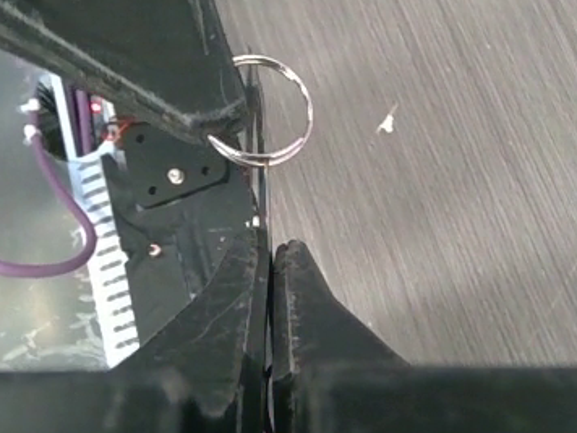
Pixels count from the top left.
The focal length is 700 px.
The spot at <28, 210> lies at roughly 0.52 metres from the camera.
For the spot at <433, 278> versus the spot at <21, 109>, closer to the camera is the spot at <433, 278>.
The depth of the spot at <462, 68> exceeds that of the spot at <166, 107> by 0.33 metres.
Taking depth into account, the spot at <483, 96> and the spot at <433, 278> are 0.12 metres apart.
